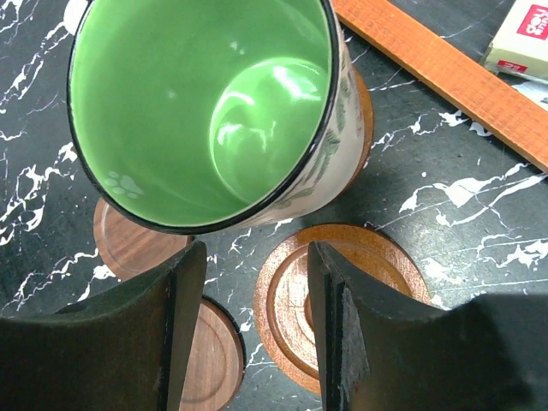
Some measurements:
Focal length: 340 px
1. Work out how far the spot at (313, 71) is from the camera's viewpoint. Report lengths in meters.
0.180 m.
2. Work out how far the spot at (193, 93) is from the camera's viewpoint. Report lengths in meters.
0.180 m.
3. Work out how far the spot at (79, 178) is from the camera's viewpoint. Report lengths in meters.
0.283 m.
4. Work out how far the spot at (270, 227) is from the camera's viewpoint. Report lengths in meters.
0.229 m.
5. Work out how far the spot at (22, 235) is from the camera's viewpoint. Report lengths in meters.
0.307 m.
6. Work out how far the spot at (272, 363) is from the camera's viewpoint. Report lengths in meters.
0.232 m.
